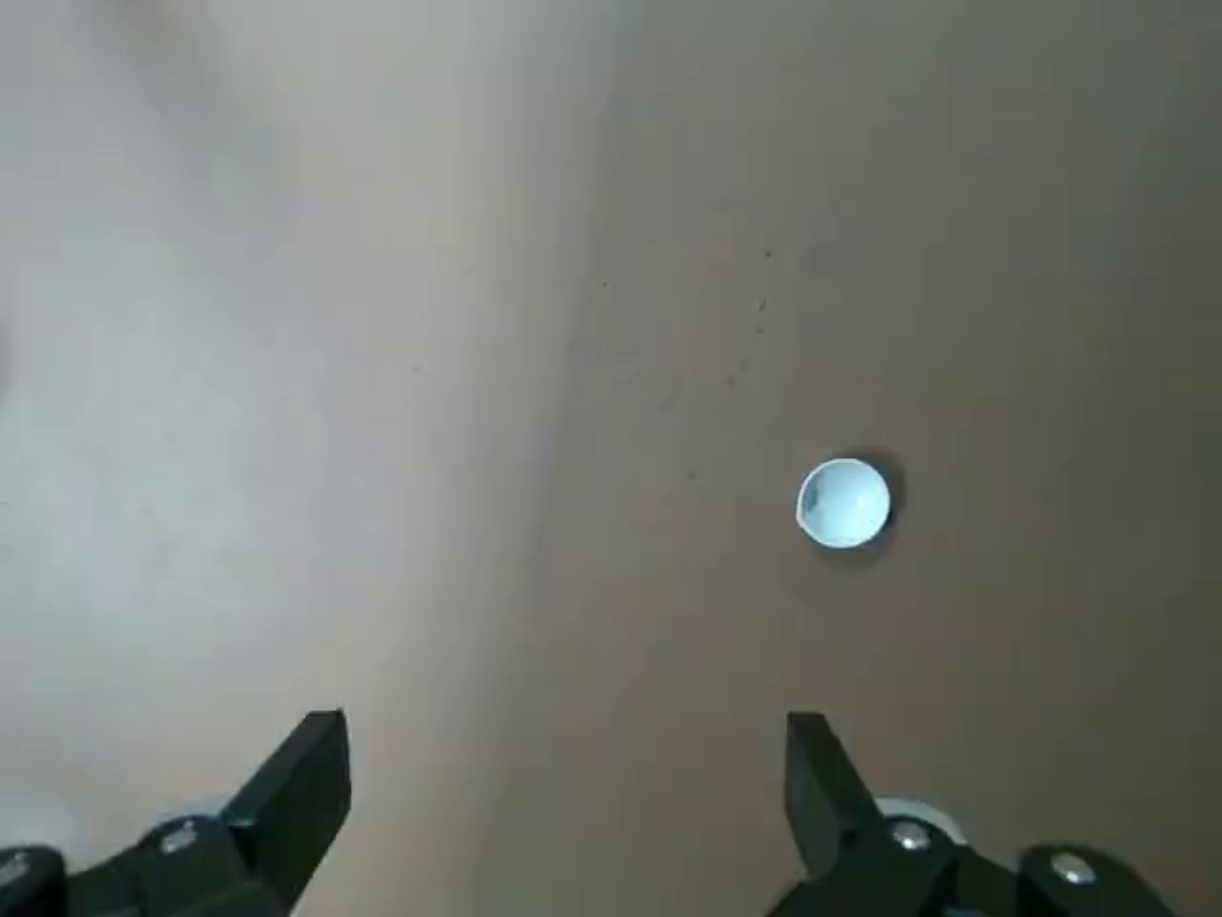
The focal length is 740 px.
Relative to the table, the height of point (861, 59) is 0.0 cm.
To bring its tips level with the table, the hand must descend 41.0 cm.
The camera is 55.7 cm above the table.
